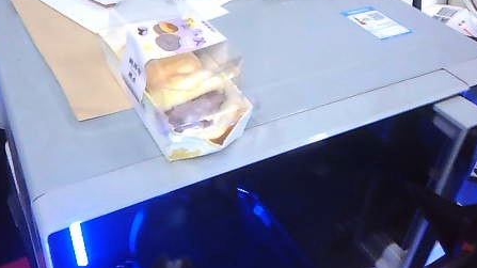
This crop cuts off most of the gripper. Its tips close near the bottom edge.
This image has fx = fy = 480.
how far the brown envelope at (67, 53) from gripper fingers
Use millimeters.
360
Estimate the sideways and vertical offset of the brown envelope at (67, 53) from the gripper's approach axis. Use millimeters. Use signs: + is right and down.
(-129, 115)
